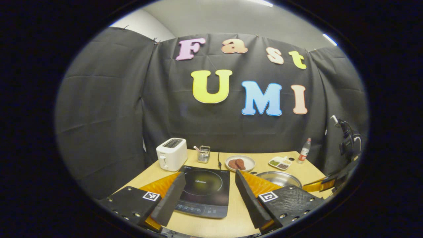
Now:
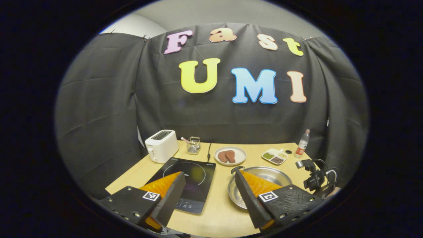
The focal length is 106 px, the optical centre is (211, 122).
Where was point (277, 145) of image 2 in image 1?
[281, 153]
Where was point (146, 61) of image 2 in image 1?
[156, 66]
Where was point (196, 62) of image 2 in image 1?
[209, 73]
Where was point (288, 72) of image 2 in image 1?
[292, 86]
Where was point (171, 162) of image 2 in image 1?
[185, 170]
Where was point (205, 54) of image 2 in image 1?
[217, 64]
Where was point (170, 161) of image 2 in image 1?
[183, 169]
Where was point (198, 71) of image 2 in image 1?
[211, 82]
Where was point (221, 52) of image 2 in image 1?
[233, 63]
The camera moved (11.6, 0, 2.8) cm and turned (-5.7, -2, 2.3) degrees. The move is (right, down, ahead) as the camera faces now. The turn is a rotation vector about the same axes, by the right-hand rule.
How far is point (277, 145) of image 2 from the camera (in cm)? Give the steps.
Match in image 1: (281, 153)
Lens distortion: too large to triangulate
Depth ≈ 77.6 cm
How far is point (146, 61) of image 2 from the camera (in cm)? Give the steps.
Match in image 1: (156, 66)
Lens distortion: too large to triangulate
Depth ≈ 82.8 cm
